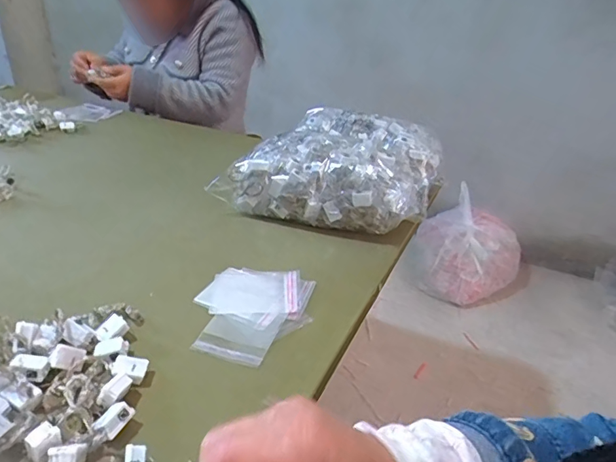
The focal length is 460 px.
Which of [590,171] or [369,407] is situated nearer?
[369,407]

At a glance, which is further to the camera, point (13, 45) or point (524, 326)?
point (13, 45)

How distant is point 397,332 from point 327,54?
755mm

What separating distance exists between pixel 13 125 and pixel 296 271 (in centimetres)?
61.3

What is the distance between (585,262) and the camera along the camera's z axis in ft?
4.03

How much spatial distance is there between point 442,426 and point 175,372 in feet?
0.77

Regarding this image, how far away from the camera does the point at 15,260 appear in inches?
19.63

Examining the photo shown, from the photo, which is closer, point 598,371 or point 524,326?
point 598,371

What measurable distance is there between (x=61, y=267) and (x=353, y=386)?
0.71 meters

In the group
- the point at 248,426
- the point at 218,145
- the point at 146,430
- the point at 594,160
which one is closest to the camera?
the point at 248,426

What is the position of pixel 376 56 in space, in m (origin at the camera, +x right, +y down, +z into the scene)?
(0.165, -0.420, 1.113)

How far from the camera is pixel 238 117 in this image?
1.05 m

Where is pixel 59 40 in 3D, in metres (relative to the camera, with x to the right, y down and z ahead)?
(-0.839, -0.645, 1.561)

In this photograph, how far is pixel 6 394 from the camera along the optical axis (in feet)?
1.15

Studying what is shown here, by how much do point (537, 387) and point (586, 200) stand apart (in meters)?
0.59

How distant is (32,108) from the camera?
2.771 ft

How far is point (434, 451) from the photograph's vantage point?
0.24 m

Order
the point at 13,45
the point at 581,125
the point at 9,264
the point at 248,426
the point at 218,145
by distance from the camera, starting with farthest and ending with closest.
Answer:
the point at 13,45 > the point at 581,125 > the point at 218,145 > the point at 9,264 > the point at 248,426

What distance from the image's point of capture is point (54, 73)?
5.333 ft

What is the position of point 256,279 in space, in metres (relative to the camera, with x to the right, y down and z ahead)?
(-0.057, 0.053, 0.507)

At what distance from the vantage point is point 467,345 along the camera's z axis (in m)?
1.11

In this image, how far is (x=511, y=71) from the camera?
799 millimetres

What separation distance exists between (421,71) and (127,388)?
0.91 meters
